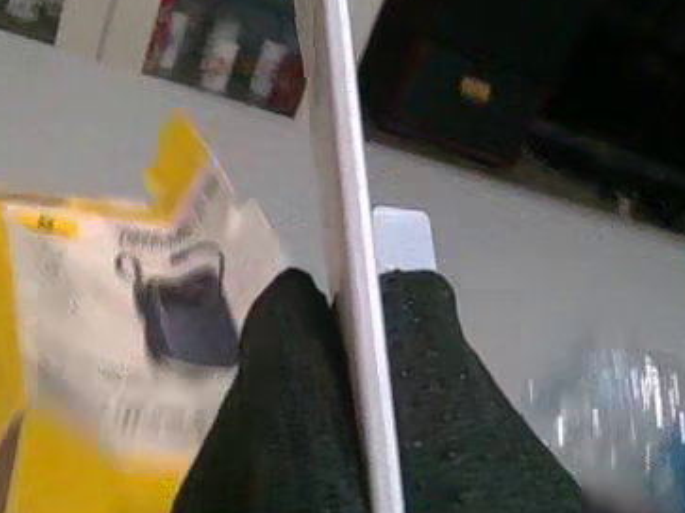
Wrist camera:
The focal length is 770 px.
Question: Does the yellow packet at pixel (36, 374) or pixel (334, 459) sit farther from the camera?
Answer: The yellow packet at pixel (36, 374) is further away.

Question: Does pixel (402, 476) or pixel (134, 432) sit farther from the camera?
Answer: Pixel (134, 432) is further away.

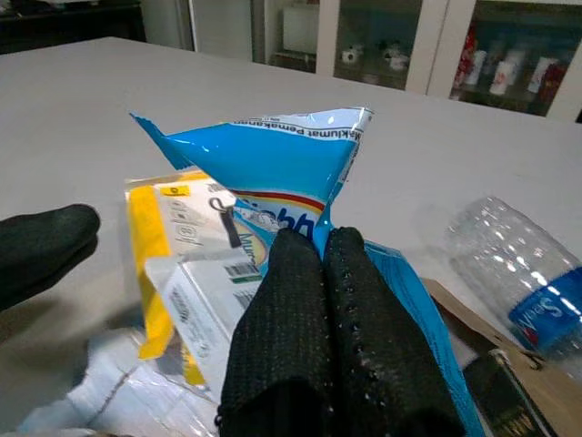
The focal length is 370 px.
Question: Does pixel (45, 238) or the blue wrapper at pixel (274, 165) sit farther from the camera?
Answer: Pixel (45, 238) is further away.

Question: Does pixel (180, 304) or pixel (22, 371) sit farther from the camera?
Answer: Pixel (22, 371) is further away.

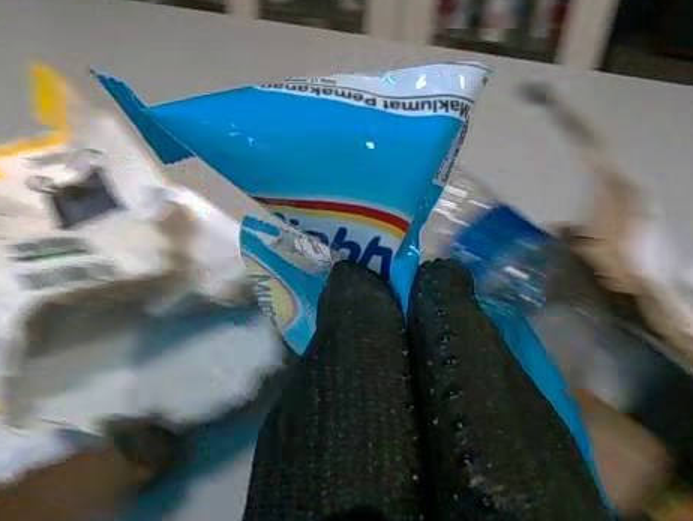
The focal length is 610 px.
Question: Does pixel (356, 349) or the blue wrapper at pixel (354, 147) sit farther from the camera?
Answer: The blue wrapper at pixel (354, 147) is further away.

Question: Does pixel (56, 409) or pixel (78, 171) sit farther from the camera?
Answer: Pixel (78, 171) is further away.

